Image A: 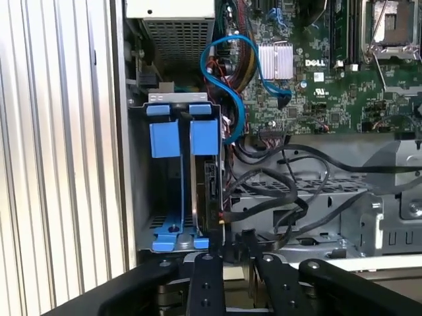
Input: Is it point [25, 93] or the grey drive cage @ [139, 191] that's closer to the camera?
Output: The grey drive cage @ [139, 191].
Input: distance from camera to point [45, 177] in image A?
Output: Approximately 34.0 centimeters.
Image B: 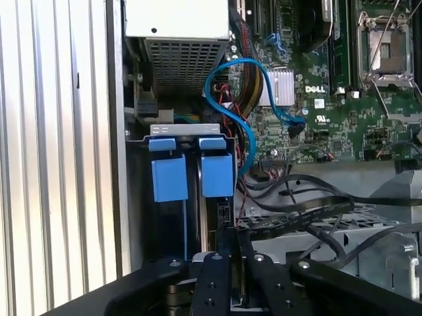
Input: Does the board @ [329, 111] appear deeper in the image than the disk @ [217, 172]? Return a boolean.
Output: True
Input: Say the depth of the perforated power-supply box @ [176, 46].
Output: Approximately 16.5 centimeters.
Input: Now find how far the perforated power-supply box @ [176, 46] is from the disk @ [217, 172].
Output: Approximately 8.5 centimeters.
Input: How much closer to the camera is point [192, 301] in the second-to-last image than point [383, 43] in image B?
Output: 26.1 centimeters.
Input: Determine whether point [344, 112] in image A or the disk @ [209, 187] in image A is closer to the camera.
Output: The disk @ [209, 187] in image A.
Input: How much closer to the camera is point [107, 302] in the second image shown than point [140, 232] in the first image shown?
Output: 14.5 centimeters.
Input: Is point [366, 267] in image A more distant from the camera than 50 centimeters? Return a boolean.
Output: False
